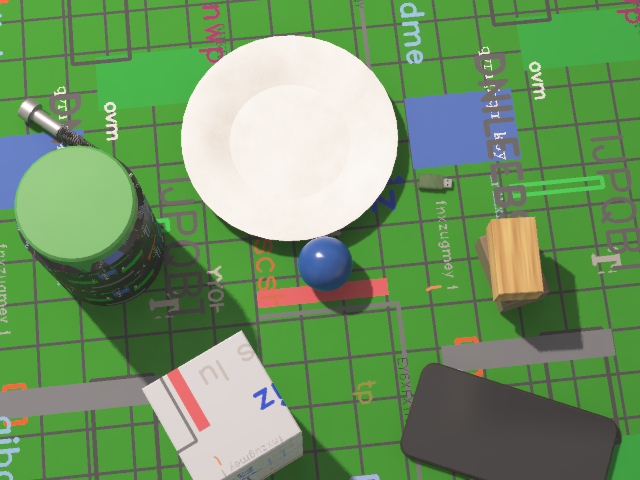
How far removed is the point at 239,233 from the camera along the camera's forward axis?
0.945 m

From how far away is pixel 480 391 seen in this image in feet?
2.978

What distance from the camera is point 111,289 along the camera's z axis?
0.872m

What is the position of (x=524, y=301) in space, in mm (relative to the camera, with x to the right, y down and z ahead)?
(158, 48, 911)

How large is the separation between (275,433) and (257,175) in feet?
0.986

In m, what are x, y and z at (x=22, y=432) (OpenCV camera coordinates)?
(-0.228, 0.148, 0.904)

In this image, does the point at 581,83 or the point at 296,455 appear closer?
the point at 296,455

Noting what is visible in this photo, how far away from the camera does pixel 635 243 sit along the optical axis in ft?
3.105

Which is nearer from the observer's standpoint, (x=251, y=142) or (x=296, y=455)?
(x=296, y=455)

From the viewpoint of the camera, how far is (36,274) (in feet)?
3.067

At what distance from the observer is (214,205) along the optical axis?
3.058ft

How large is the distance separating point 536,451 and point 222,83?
38.4 cm

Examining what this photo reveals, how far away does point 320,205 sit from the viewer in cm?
94.1

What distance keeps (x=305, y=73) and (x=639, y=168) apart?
0.284 meters

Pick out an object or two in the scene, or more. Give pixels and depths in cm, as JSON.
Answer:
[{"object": "plug", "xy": [434, 182], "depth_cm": 95.1}, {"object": "phone", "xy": [503, 431], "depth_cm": 90.0}]

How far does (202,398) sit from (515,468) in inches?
11.69

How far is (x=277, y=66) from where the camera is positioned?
3.179 feet
